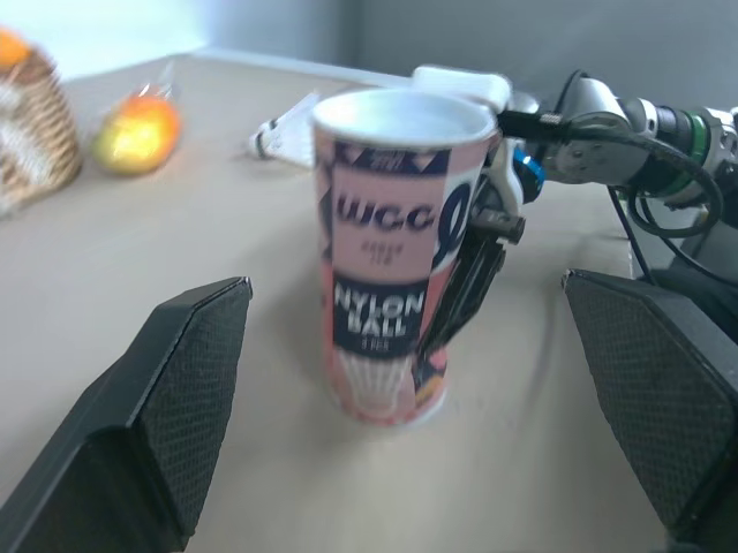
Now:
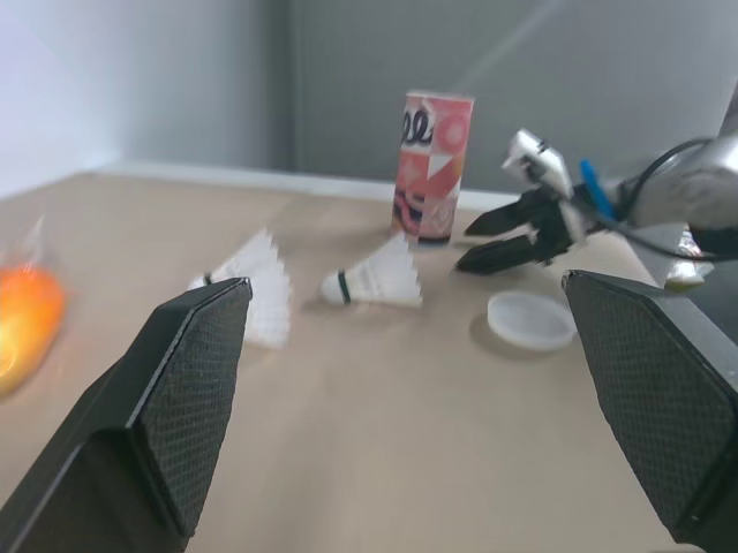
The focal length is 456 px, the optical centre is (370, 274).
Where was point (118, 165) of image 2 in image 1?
[208, 49]
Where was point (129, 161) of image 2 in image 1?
[218, 47]
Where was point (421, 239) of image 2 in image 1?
hidden
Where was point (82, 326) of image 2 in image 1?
[189, 146]
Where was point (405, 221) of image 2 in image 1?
hidden
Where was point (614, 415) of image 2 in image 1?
on the gripper
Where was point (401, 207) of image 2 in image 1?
hidden
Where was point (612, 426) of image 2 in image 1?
on the gripper
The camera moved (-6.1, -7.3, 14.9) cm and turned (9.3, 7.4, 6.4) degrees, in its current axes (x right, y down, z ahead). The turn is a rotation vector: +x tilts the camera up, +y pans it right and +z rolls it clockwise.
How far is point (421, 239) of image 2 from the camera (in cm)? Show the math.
Same point in image 1: hidden, so can't triangulate
Depth by eye ≈ 47.4 cm
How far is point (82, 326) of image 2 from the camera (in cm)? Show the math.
Same point in image 1: (189, 146)
Lens distortion: small
Without the rotation = (189, 146) rotated by (-9.3, -7.4, -6.4) degrees = (114, 242)
Parallax in y = 242 − 326 = -84 px
Pixels from centre = 242 − 274 = -32 px
Depth = (focal length × move down − pixels from centre × move ahead) / parallax = (456 × (-7.3) − (-32) × 14.9) / (-84) = (-3328.8 − (-476.8)) / (-84) = -2852 / (-84) = 34.0 cm
